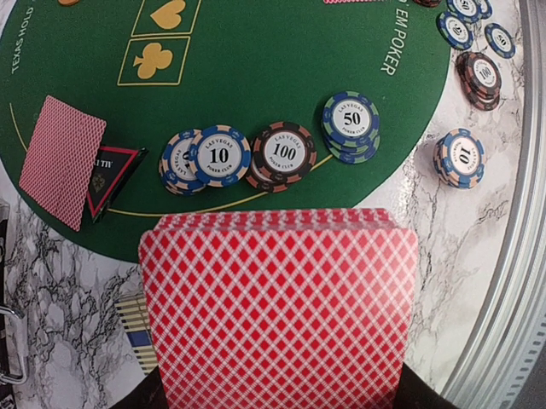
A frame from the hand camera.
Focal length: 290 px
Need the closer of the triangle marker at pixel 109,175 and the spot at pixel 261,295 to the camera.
The spot at pixel 261,295.
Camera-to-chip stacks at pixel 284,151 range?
17.9 cm.
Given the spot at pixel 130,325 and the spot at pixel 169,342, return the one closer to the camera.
The spot at pixel 169,342.
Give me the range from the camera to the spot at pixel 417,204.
19.6 cm.
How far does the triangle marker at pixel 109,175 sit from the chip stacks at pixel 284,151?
12.6 cm.
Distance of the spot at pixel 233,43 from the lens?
18.9 cm.
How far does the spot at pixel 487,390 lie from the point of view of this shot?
20.4 cm.
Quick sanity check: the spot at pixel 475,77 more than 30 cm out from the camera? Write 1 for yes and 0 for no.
0
